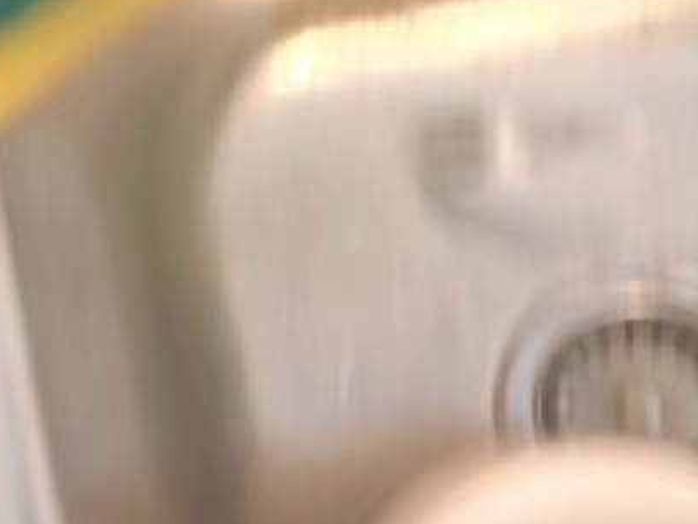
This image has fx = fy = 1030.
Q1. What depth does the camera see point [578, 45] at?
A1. 345 mm from the camera.

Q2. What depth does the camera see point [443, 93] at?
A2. 348 mm from the camera.

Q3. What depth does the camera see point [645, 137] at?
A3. 345 mm from the camera.

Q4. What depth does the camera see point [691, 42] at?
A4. 343 mm from the camera.

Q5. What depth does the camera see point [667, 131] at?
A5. 345 mm from the camera.

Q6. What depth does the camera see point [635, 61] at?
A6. 344 mm from the camera.

